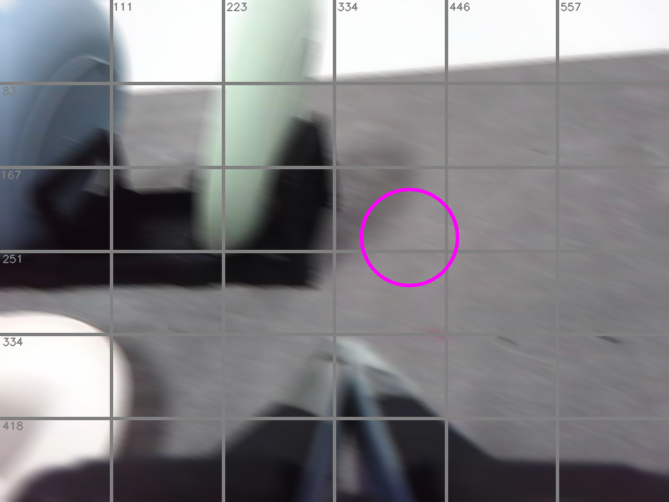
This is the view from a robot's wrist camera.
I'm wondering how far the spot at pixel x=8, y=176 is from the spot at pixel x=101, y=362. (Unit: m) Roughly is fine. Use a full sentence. The distance separating the spot at pixel x=101, y=362 and the spot at pixel x=8, y=176 is roughly 0.13 meters.
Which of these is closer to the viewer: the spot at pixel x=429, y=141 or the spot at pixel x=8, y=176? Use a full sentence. From the camera's viewpoint, the closer of the spot at pixel x=429, y=141 and the spot at pixel x=8, y=176 is the spot at pixel x=8, y=176.
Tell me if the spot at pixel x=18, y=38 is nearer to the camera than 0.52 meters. yes
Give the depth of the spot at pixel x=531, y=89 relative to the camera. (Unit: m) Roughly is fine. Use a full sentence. From the lens, the spot at pixel x=531, y=89 is about 0.62 meters away.
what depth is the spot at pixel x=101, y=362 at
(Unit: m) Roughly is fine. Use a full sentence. Relative to the camera, the spot at pixel x=101, y=362 sits at a depth of 0.30 meters.
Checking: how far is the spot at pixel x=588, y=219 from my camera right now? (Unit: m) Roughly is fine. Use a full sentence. In this image, the depth of the spot at pixel x=588, y=219 is roughly 0.38 meters.
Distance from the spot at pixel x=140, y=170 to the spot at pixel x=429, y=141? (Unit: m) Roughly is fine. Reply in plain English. Straight-line distance, the spot at pixel x=429, y=141 to the spot at pixel x=140, y=170: 0.30 meters.
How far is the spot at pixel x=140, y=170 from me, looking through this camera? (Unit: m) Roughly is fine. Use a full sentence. The distance from the camera to the spot at pixel x=140, y=170 is 0.56 meters.
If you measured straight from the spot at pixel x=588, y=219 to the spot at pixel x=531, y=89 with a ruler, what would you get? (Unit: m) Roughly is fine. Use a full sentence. Measured point to point, the spot at pixel x=588, y=219 and the spot at pixel x=531, y=89 are 0.29 meters apart.
